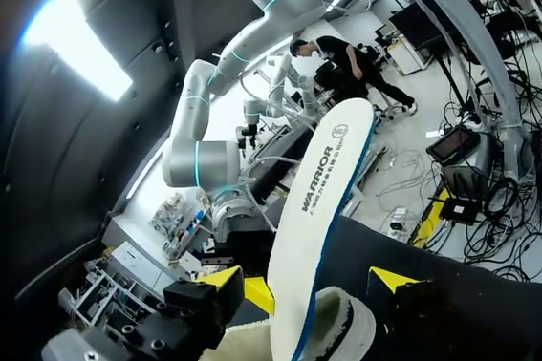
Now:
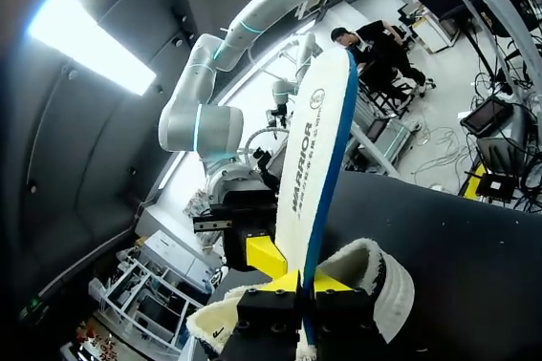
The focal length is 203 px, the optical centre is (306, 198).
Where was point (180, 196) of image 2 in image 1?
[147, 207]
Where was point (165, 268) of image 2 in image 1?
[132, 281]
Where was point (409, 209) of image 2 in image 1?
[370, 254]
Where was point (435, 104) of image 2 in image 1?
[403, 127]
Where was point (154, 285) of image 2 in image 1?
[122, 298]
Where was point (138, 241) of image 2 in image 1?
[105, 251]
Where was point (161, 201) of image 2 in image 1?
[128, 212]
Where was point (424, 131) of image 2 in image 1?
[391, 153]
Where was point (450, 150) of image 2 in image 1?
[415, 173]
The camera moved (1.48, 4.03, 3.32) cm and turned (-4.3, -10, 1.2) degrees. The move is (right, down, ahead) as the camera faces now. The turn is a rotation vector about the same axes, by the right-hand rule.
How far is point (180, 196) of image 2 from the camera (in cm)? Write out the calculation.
In image 1: (147, 207)
Lens distortion: too large to triangulate
Depth ≈ 428.6 cm
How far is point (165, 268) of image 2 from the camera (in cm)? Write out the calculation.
In image 1: (132, 281)
Lens distortion: too large to triangulate
Depth ≈ 305.8 cm
